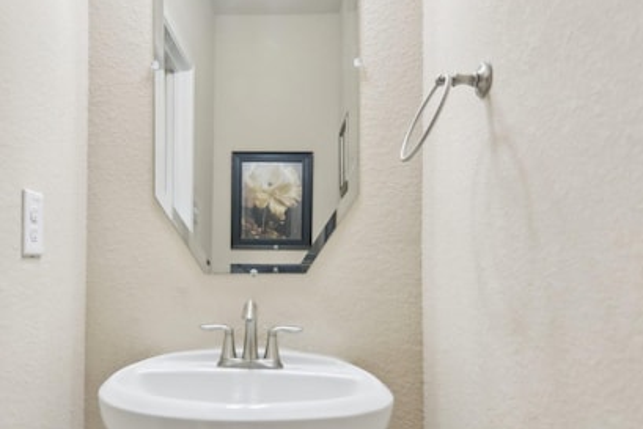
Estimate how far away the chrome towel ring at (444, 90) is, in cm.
77.6
